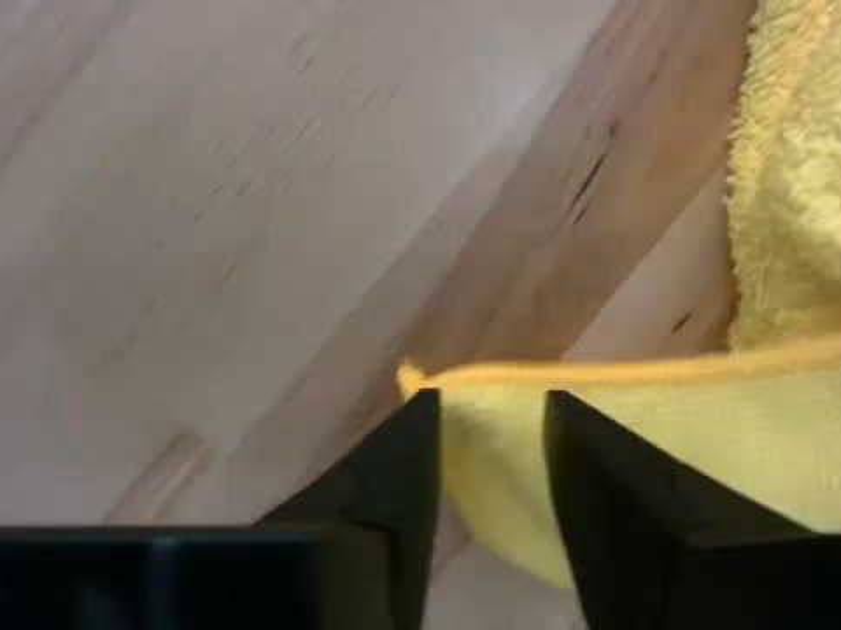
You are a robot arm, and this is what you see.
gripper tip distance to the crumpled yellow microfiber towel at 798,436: 0.060 m
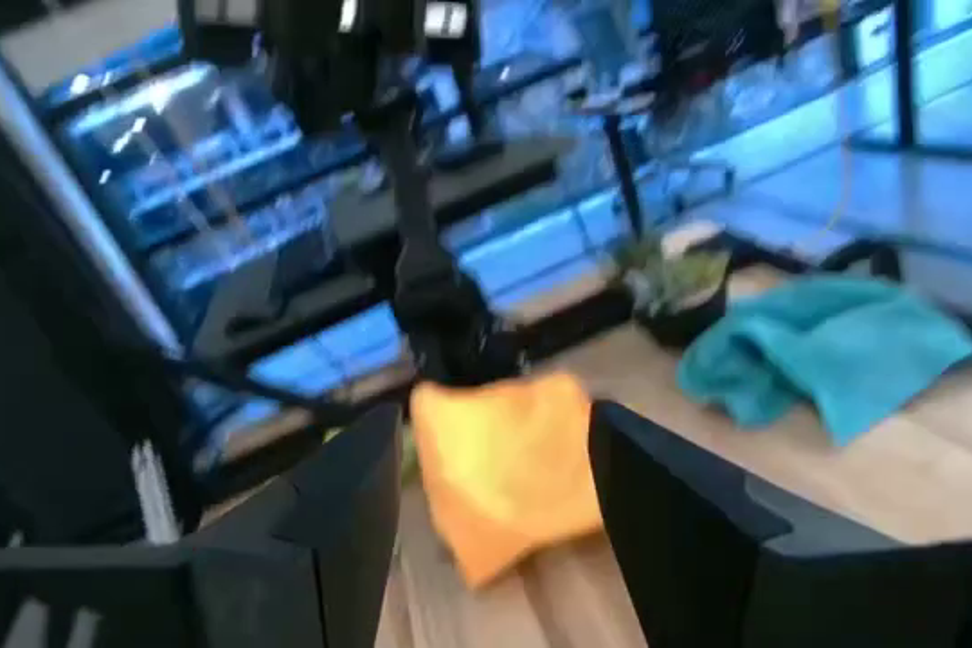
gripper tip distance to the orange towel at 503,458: 0.384 m
